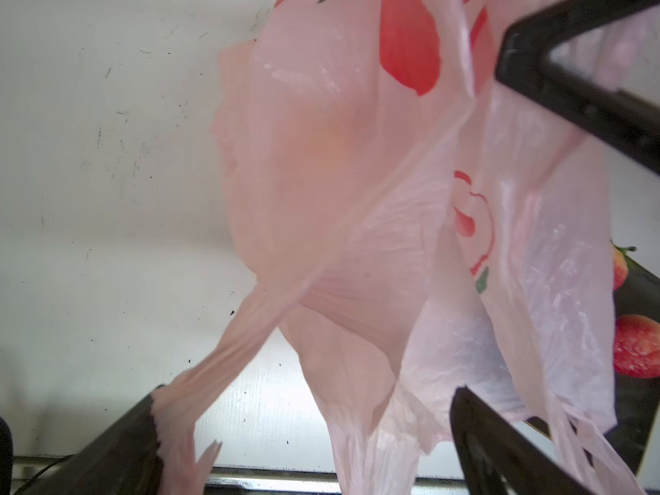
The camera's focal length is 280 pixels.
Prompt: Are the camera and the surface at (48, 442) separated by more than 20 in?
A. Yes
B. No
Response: B. No

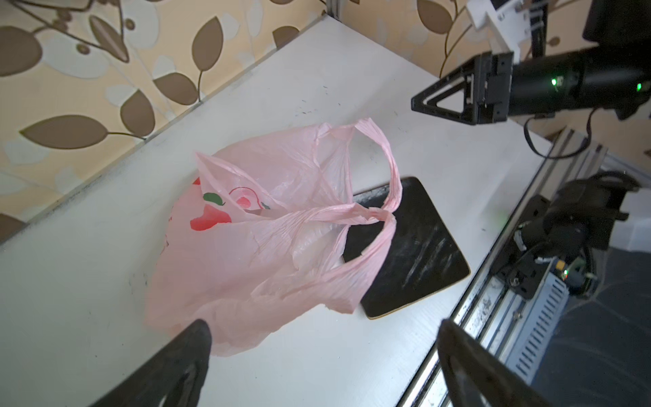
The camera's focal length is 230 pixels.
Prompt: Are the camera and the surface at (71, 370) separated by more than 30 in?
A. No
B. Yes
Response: A. No

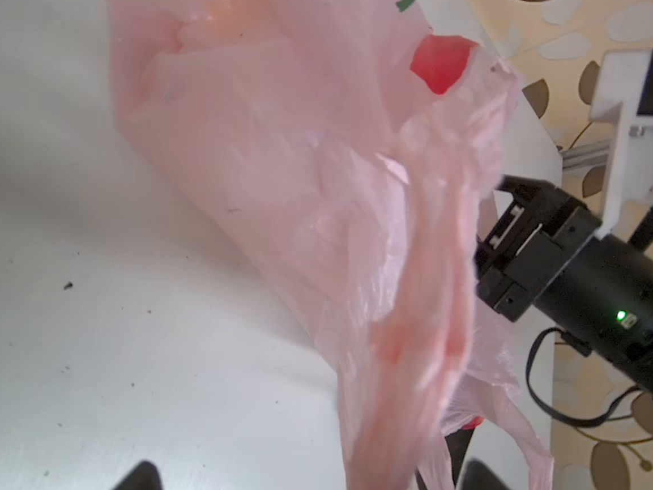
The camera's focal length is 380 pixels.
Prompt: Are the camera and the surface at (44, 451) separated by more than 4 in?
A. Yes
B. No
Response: A. Yes

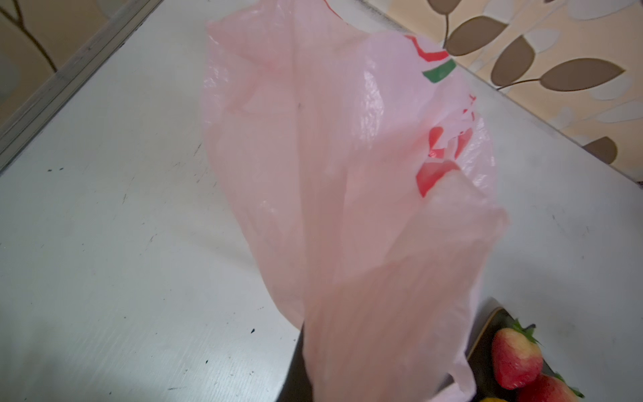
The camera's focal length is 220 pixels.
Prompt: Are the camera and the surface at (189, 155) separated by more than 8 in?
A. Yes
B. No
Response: A. Yes

